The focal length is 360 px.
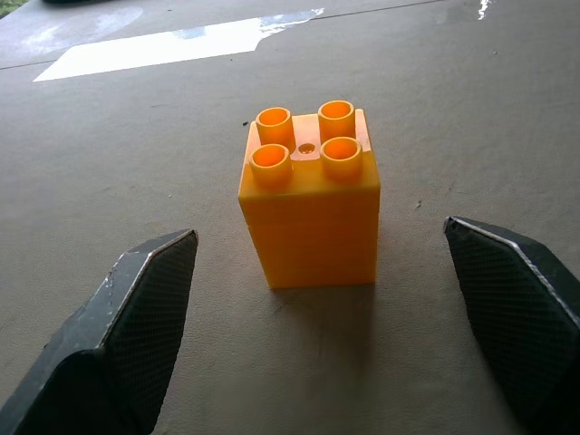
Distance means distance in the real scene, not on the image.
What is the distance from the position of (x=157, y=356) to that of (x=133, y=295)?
0.018 metres

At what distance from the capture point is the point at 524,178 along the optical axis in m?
0.119

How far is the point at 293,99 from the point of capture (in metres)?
0.182

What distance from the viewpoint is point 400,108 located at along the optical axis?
0.529 feet

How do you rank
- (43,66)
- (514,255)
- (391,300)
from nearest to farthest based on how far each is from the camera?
(514,255)
(391,300)
(43,66)

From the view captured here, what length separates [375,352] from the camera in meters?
0.090

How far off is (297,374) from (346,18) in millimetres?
246

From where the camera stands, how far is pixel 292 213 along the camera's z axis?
84 mm

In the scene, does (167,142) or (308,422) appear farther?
(167,142)

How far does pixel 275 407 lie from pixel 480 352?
0.164ft

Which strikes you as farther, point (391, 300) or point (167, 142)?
point (167, 142)

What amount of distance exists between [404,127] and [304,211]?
0.291 feet

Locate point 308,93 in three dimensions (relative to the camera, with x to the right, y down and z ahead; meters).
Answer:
(0.009, -0.064, 0.183)

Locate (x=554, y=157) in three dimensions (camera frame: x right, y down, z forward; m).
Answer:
(0.092, -0.022, 0.124)

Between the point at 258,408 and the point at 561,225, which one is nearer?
the point at 258,408

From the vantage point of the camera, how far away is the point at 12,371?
0.327 ft

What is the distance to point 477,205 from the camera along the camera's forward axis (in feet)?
0.376

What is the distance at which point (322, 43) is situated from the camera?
0.746 feet

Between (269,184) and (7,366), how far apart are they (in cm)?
9.4

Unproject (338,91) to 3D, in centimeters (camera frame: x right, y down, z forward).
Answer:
(2.4, -6.4, 18.0)

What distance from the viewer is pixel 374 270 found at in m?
0.098

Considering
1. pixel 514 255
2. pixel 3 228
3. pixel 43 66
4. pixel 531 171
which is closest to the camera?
pixel 514 255
